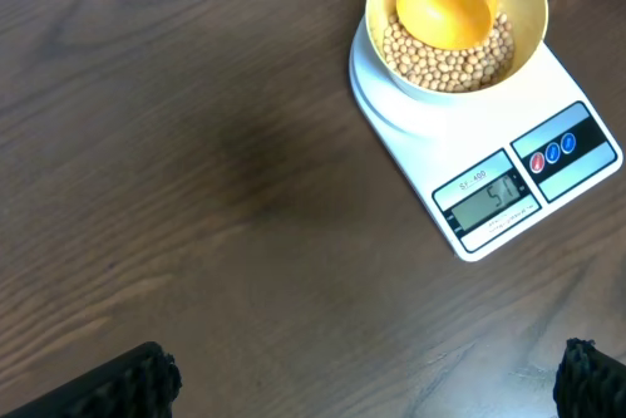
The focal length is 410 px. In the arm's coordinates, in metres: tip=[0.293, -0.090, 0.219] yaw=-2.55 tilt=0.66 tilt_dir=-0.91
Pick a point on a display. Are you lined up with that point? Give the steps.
Display: at (489, 200)
Where the gripper would land if lowered vertically: (384, 329)
Error right in the image ≈ 0.081 m
Error up in the image ≈ 0.097 m
Image right, in the arm's axes = (cos(yaw), sin(yaw)) = (cos(-2.55), sin(-2.55)) = (-0.830, -0.558)
Image up, in the arm's axes = (-sin(yaw), cos(yaw)) = (0.558, -0.830)
Move = error right · image right + error up · image up = 0.081 · (-0.830, -0.558) + 0.097 · (0.558, -0.830) = (-0.013, -0.126) m
New position = tip + move = (0.293, -0.090) + (-0.013, -0.126) = (0.280, -0.216) m
Distance to move = √((-0.013)² + (-0.126)²) = 0.127 m
Lined up (within 0.02 m)? 0.127 ≥ 0.02, so no
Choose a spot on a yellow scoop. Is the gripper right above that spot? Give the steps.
Yellow scoop: at (448, 24)
Where the gripper would land if lowered vertically: (384, 329)
Error right in the image ≈ 0.047 m
Error up in the image ≈ 0.212 m
Image right, in the arm's axes = (cos(yaw), sin(yaw)) = (cos(-2.55), sin(-2.55)) = (-0.830, -0.558)
Image up, in the arm's axes = (-sin(yaw), cos(yaw)) = (0.558, -0.830)
Move = error right · image right + error up · image up = 0.047 · (-0.830, -0.558) + 0.212 · (0.558, -0.830) = (0.079, -0.202) m
New position = tip + move = (0.293, -0.090) + (0.079, -0.202) = (0.372, -0.292) m
Distance to move = √(0.079² + (-0.202)²) = 0.217 m
Lined up (within 0.02 m)? 0.217 ≥ 0.02, so no
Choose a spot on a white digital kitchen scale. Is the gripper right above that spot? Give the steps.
White digital kitchen scale: at (498, 157)
Where the gripper would land if lowered vertically: (384, 329)
Error right in the image ≈ 0.088 m
Error up in the image ≈ 0.130 m
Image right, in the arm's axes = (cos(yaw), sin(yaw)) = (cos(-2.55), sin(-2.55)) = (-0.830, -0.558)
Image up, in the arm's axes = (-sin(yaw), cos(yaw)) = (0.558, -0.830)
Move = error right · image right + error up · image up = 0.088 · (-0.830, -0.558) + 0.130 · (0.558, -0.830) = (0.000, -0.157) m
New position = tip + move = (0.293, -0.090) + (0.000, -0.157) = (0.293, -0.247) m
Distance to move = √(0.000² + (-0.157)²) = 0.157 m
Lined up (within 0.02 m)? 0.157 ≥ 0.02, so no
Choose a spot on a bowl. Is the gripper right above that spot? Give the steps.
Bowl: at (530, 29)
Where the gripper would land if lowered vertically: (384, 329)
Error right in the image ≈ 0.103 m
Error up in the image ≈ 0.205 m
Image right, in the arm's axes = (cos(yaw), sin(yaw)) = (cos(-2.55), sin(-2.55)) = (-0.830, -0.558)
Image up, in the arm's axes = (-sin(yaw), cos(yaw)) = (0.558, -0.830)
Move = error right · image right + error up · image up = 0.103 · (-0.830, -0.558) + 0.205 · (0.558, -0.830) = (0.029, -0.228) m
New position = tip + move = (0.293, -0.090) + (0.029, -0.228) = (0.322, -0.318) m
Distance to move = √(0.029² + (-0.228)²) = 0.230 m
Lined up (within 0.02 m)? 0.230 ≥ 0.02, so no
